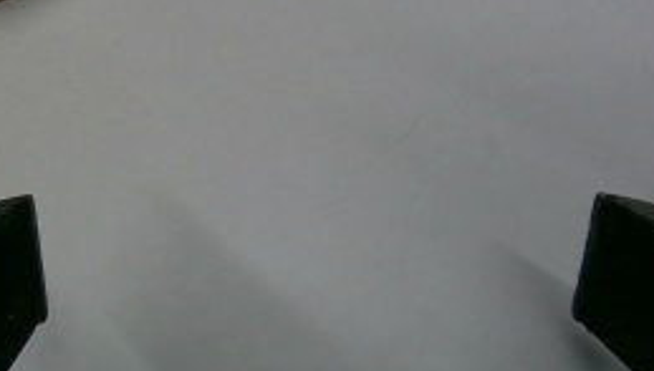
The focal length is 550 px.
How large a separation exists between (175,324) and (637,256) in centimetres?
7.9

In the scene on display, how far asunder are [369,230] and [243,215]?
0.027 metres

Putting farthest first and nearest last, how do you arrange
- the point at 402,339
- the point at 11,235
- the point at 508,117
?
1. the point at 508,117
2. the point at 402,339
3. the point at 11,235

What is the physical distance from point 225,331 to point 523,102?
86 mm

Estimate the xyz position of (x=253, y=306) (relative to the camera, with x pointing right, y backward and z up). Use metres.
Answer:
(-0.015, -0.109, -0.024)

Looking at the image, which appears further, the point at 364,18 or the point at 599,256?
the point at 364,18

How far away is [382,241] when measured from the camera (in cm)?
11.6

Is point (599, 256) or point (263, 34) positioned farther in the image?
point (263, 34)

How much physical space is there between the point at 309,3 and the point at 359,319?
0.092m

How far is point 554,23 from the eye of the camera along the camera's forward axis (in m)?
0.149

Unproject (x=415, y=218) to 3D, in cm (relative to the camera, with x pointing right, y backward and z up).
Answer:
(1.8, -11.9, -0.7)

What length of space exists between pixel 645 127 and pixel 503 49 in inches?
1.43

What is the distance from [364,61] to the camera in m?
0.143

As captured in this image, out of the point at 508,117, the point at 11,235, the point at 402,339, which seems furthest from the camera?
the point at 508,117

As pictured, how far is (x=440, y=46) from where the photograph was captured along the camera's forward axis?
5.73 inches

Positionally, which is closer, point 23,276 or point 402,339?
point 23,276

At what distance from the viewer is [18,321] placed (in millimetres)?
75

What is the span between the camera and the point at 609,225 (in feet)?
0.279

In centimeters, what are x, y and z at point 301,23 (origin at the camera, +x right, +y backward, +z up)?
(-0.7, -15.1, 4.5)

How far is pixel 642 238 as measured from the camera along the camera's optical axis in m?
0.080

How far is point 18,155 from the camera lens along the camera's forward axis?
0.429ft

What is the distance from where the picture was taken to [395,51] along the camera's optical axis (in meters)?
0.145
